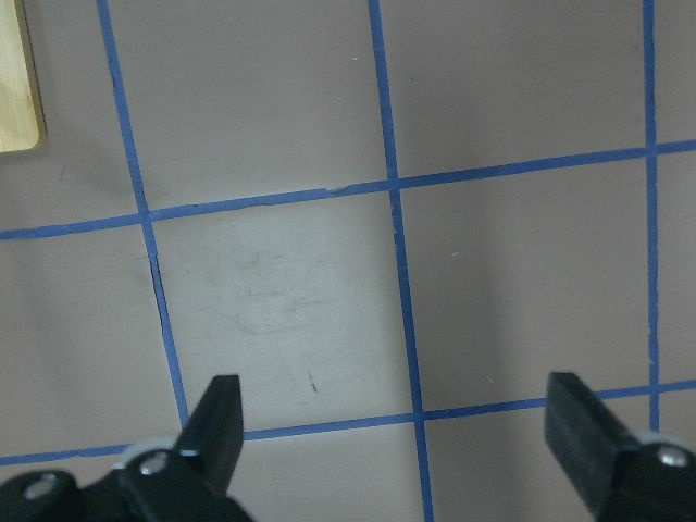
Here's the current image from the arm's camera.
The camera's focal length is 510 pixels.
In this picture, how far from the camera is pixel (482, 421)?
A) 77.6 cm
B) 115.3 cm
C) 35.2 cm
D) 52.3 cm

D

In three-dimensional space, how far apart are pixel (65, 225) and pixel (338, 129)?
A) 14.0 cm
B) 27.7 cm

B

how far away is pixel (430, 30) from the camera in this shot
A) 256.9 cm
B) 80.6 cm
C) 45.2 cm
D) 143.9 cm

C

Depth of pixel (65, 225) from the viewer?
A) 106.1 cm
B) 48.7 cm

B

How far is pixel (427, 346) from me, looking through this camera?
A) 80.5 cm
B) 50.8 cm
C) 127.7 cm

B

